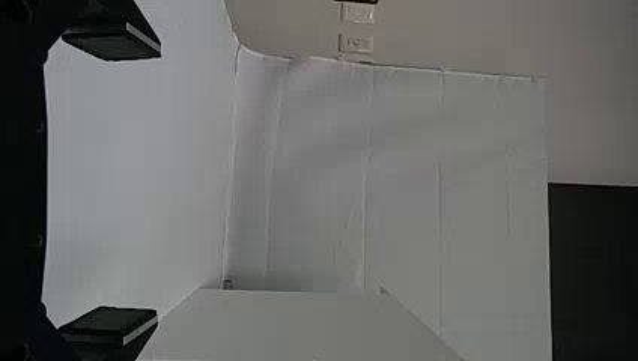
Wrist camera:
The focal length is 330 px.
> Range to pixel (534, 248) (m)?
1.002
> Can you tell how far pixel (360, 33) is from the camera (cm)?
116.5
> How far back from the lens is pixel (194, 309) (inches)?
20.9
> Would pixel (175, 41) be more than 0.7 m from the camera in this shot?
No.
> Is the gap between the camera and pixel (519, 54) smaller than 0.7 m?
No.
